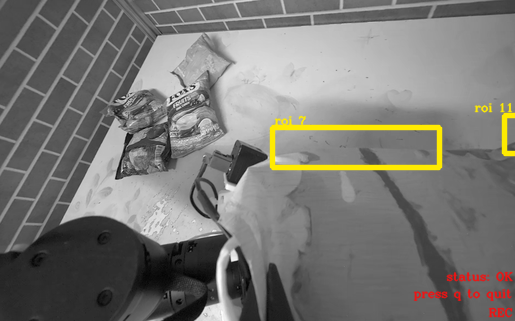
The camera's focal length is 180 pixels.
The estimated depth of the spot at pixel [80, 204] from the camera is 520 mm.
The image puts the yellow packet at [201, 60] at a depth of 446 mm.
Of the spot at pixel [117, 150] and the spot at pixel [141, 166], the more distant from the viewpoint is the spot at pixel [117, 150].
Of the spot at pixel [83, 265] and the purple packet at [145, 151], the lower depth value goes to the spot at pixel [83, 265].
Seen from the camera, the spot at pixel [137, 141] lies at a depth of 434 mm.
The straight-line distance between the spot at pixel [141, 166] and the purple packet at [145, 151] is 35 mm.
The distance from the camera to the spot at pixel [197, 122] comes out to 394 mm.
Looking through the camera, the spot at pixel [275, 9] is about 440 mm away.
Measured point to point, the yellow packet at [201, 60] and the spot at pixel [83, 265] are 449 mm apart.
